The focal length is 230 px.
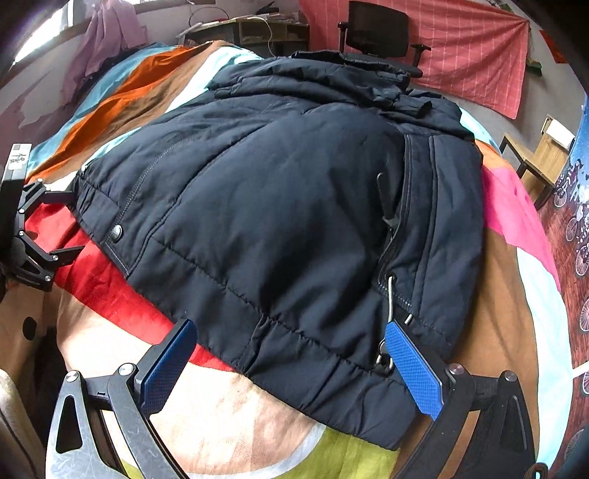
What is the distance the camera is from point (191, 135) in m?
0.175

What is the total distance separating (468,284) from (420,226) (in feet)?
0.200

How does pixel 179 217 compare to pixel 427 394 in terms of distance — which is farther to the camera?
pixel 179 217

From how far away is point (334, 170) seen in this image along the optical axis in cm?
14.4

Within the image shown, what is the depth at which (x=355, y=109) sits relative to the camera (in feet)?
0.673

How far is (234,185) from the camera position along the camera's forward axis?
13.7 cm

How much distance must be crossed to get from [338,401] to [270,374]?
0.144 ft

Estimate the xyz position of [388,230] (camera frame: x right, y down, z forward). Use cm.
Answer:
(7.2, -1.9, 15.6)

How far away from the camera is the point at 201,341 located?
0.129 metres

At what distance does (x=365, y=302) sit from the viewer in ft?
0.439

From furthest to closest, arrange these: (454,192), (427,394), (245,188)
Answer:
(454,192) > (245,188) > (427,394)

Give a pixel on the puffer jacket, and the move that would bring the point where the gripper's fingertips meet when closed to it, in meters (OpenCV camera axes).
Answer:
[279, 206], offset (-0.008, -0.067, 0.005)

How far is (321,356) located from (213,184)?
0.127 meters

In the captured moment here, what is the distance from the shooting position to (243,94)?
0.968 ft

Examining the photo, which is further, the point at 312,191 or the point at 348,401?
the point at 312,191

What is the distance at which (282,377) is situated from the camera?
0.118m

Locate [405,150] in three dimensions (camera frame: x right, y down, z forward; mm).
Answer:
(116, -107, 191)

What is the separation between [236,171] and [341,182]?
7.0 centimetres
